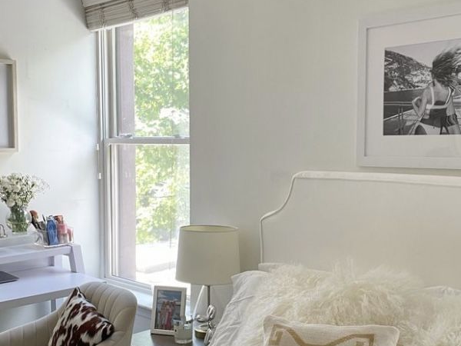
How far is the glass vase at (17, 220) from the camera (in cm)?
319.3
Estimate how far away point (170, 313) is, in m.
2.787
